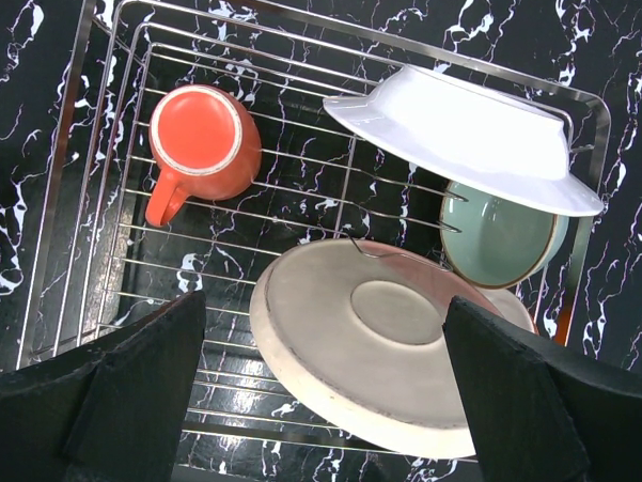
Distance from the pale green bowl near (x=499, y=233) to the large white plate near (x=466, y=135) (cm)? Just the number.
15.5
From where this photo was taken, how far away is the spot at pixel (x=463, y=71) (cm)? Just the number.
43.3
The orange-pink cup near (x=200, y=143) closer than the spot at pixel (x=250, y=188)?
Yes
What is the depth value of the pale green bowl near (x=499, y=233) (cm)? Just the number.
36.7
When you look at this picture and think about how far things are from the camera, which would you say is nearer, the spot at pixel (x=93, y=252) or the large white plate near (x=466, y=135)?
large white plate near (x=466, y=135)
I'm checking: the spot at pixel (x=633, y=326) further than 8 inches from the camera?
Yes
